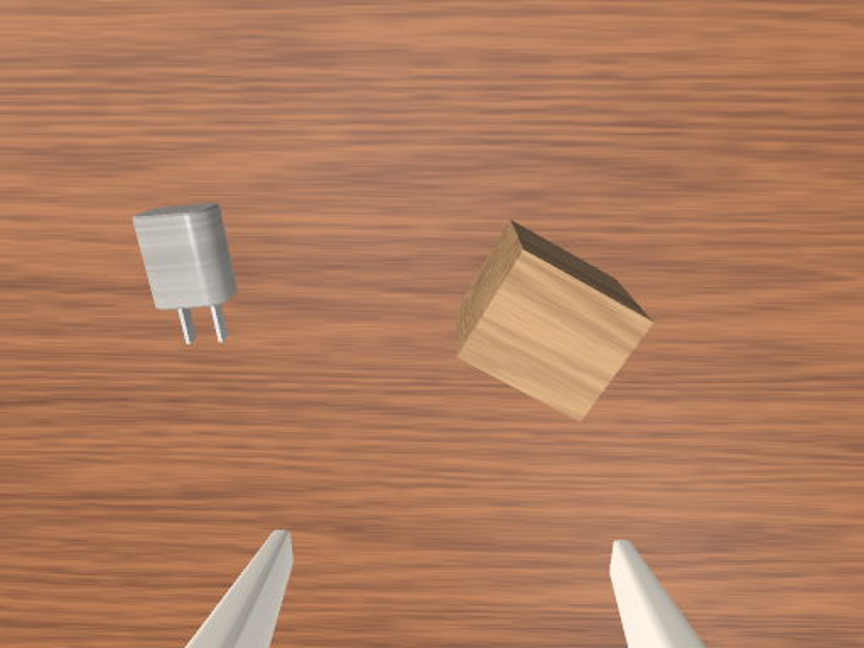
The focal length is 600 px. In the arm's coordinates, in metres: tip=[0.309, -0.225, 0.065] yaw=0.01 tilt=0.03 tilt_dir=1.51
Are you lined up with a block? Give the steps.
Block: at (547, 323)
Where the gripper would land: (453, 337)
Gap right in the picture ≈ 0.029 m
Gap up in the picture ≈ 0.025 m
Picture right, in the arm's axes = (cos(yaw), sin(yaw)) = (cos(0.01), sin(0.01)) = (1.000, 0.010)
Picture up, in the arm's axes = (-sin(yaw), cos(yaw)) = (-0.010, 1.000)
Move = gap right × picture right + gap up × picture up = 0.029 × (1.000, 0.010) + 0.025 × (-0.010, 1.000) = (0.029, 0.025) m
Target = tip + move = (0.309, -0.225) + (0.029, 0.025) = (0.338, -0.200) m
Length of the move = √(0.029² + 0.025²) = 0.038 m
Lined up (within 0.02 m)? 0.038 ≥ 0.02, so no
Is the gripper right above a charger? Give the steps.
Charger: at (188, 262)
Where the gripper would land: (453, 337)
Gap right in the picture ≈ -0.094 m
Gap up in the picture ≈ 0.036 m
Picture right, in the arm's axes = (cos(yaw), sin(yaw)) = (cos(0.01), sin(0.01)) = (1.000, 0.010)
Picture up, in the arm's axes = (-sin(yaw), cos(yaw)) = (-0.010, 1.000)
Move = gap right × picture right + gap up × picture up = -0.094 × (1.000, 0.010) + 0.036 × (-0.010, 1.000) = (-0.094, 0.035) m
Target = tip + move = (0.309, -0.225) + (-0.094, 0.035) = (0.215, -0.190) m
Length of the move = √((-0.094)² + 0.035²) = 0.100 m
Lined up (within 0.02 m)? 0.100 ≥ 0.02, so no
